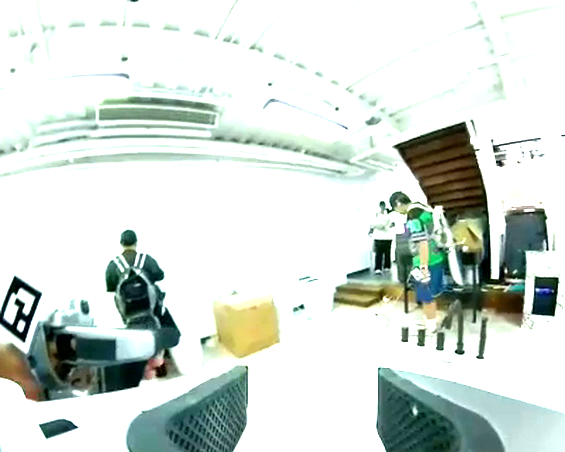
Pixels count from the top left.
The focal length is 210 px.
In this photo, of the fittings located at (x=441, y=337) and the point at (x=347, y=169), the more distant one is the point at (x=347, y=169).
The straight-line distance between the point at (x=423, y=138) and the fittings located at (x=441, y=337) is 11.9 feet.
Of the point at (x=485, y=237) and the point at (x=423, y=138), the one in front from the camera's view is the point at (x=485, y=237).
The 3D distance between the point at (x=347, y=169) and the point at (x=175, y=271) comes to 11.6 feet.
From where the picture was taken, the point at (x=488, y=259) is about 7.6 feet away.
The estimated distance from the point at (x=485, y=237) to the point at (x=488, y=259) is 1.4 feet.
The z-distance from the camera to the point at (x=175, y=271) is 8.7 feet.
